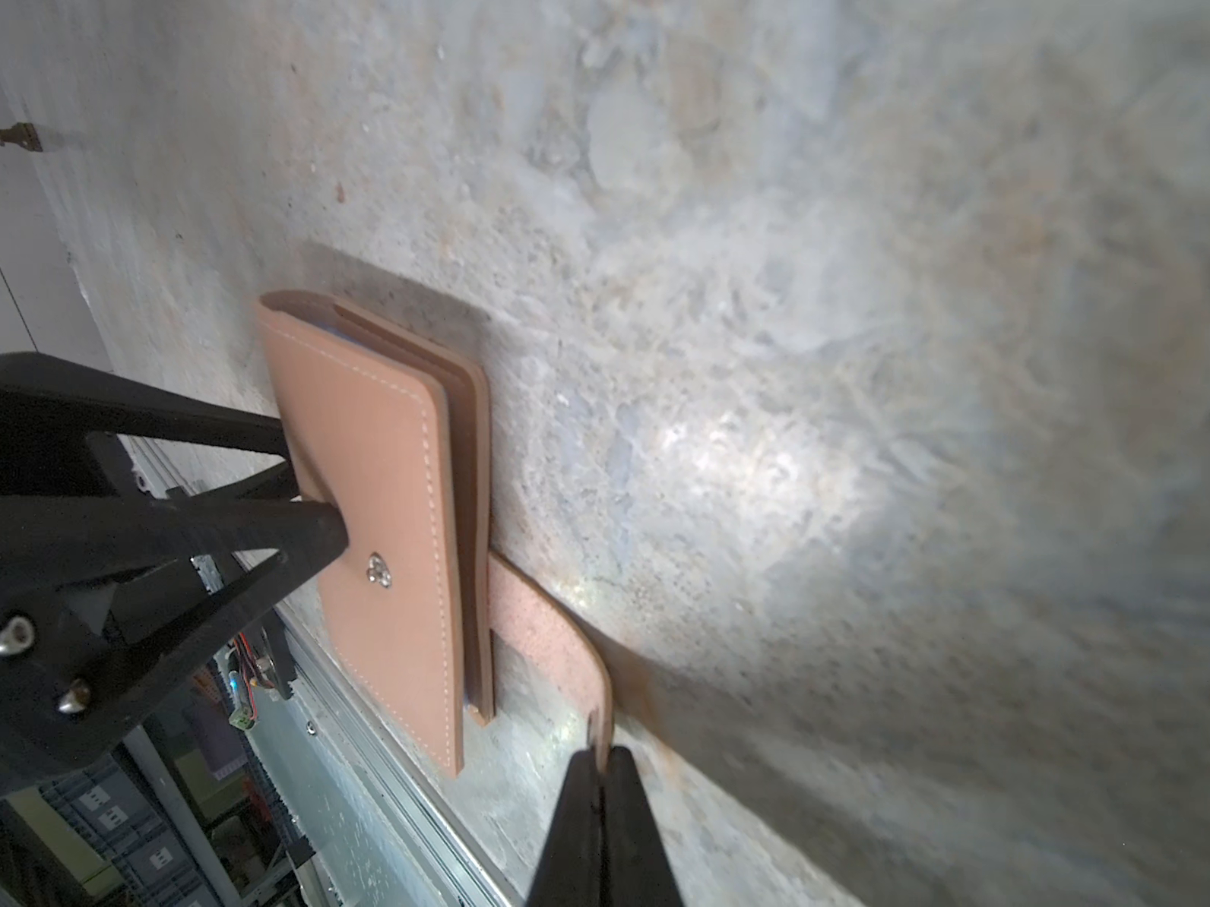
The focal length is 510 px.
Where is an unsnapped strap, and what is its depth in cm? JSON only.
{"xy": [551, 651], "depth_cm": 11.5}
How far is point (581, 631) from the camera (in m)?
0.107
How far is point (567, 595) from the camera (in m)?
0.107
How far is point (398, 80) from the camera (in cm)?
9.0
